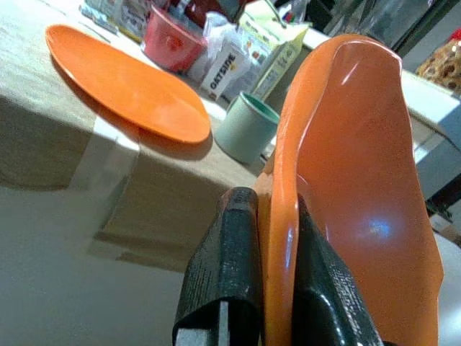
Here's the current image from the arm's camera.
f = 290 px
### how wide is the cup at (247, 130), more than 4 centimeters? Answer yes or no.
Yes.

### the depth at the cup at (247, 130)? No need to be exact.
0.42 meters.

